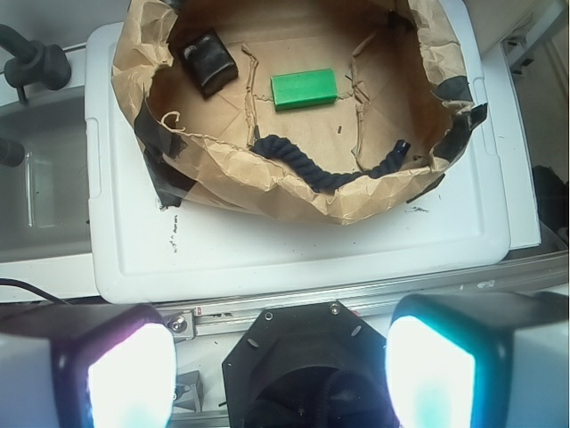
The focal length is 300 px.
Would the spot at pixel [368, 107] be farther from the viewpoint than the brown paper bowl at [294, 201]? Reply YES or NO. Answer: YES.
